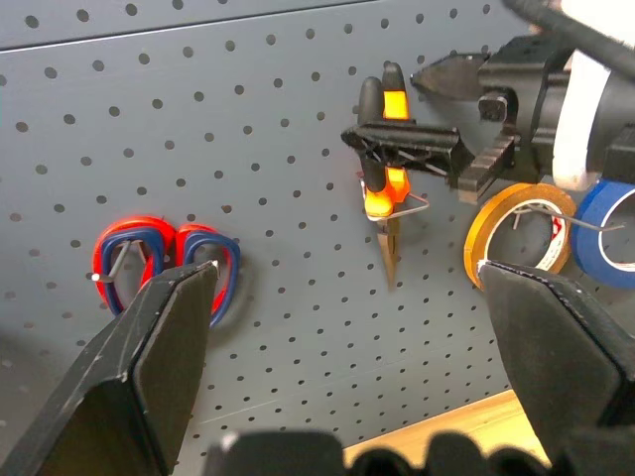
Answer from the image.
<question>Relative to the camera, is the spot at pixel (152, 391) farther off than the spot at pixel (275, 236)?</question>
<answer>No.</answer>
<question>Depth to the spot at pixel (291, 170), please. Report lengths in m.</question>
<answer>0.262</answer>
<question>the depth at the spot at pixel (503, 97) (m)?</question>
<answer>0.172</answer>
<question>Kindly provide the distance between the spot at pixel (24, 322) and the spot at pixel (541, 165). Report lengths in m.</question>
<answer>0.321</answer>
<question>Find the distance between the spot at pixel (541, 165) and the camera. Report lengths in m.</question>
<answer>0.167</answer>
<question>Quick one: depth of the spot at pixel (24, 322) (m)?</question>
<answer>0.261</answer>
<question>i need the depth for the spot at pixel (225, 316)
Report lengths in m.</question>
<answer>0.295</answer>
